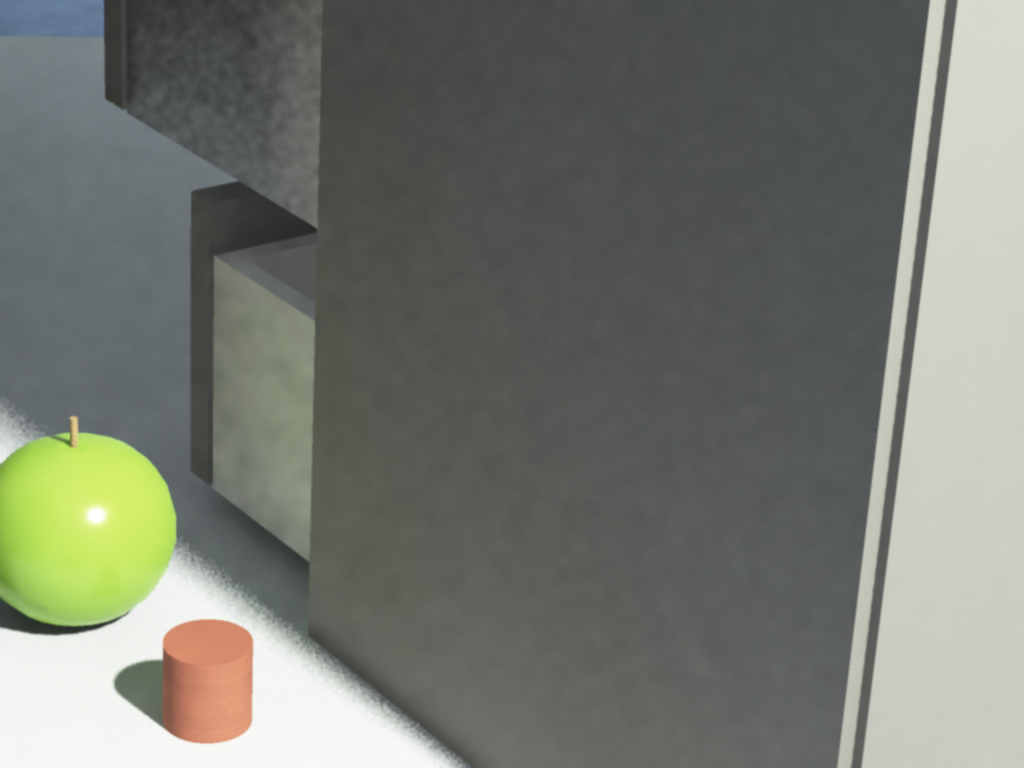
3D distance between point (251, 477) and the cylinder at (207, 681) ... 5.0 inches.
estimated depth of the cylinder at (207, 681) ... 32.7 inches.
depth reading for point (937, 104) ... 24.4 inches.
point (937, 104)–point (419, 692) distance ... 12.1 inches.
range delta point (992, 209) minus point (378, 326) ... -7.1 inches.
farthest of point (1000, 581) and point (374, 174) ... Point (374, 174).
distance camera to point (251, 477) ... 37.2 inches.
